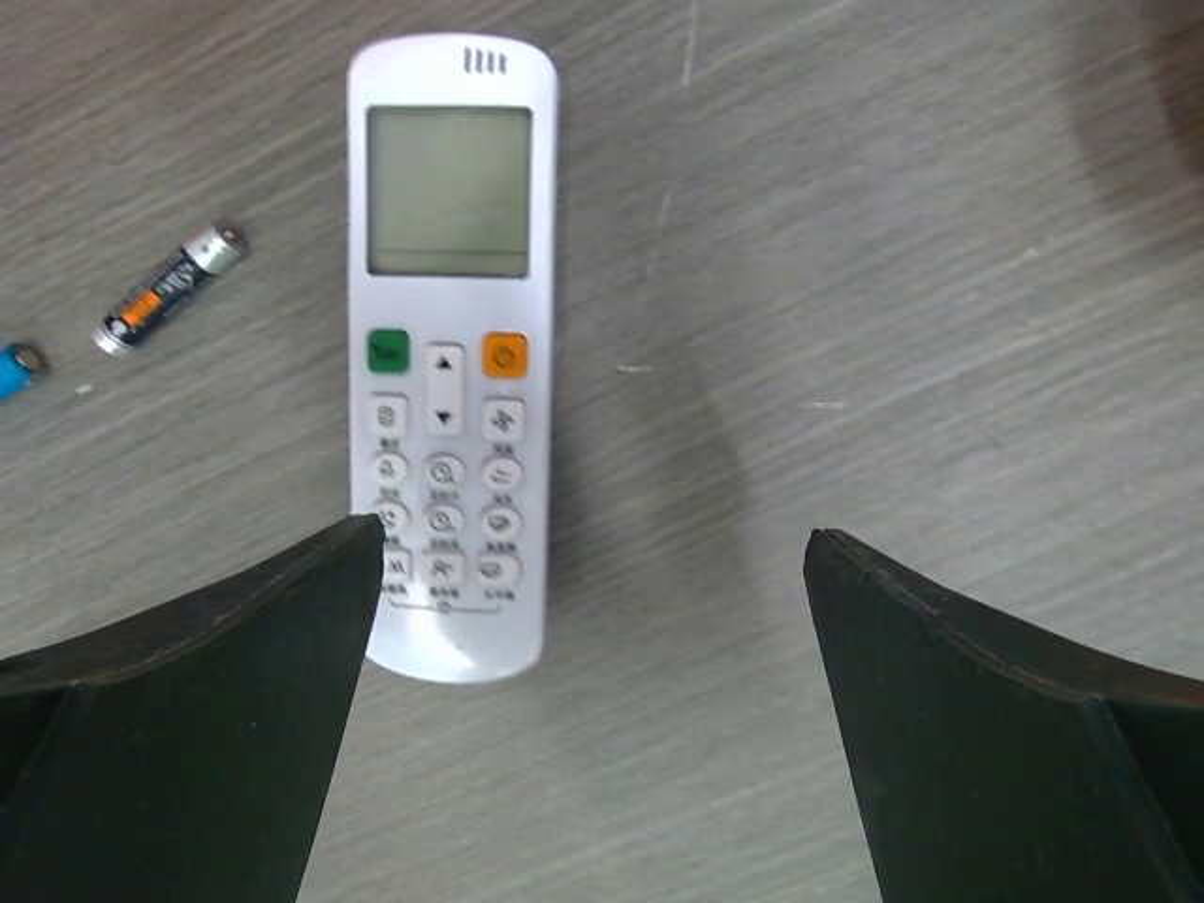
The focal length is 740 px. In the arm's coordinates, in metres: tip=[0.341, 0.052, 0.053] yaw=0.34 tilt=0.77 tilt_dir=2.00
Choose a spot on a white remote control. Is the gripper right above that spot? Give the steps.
White remote control: at (448, 111)
Spot straight below the gripper: (606, 505)
Error right in the picture ≈ -0.033 m
Error up in the picture ≈ 0.089 m
Picture right, in the arm's axes = (cos(yaw), sin(yaw)) = (cos(0.34), sin(0.34)) = (0.943, 0.333)
Picture up, in the arm's axes = (-sin(yaw), cos(yaw)) = (-0.333, 0.943)
Move = error right · picture right + error up · picture up = -0.033 · (0.943, 0.333) + 0.089 · (-0.333, 0.943) = (-0.061, 0.073) m
New position = tip + move = (0.341, 0.052) + (-0.061, 0.073) = (0.280, 0.125) m
Length of the move = √((-0.061)² + 0.073²) = 0.095 m
Lined up (within 0.02 m)? 0.095 ≥ 0.02, so no
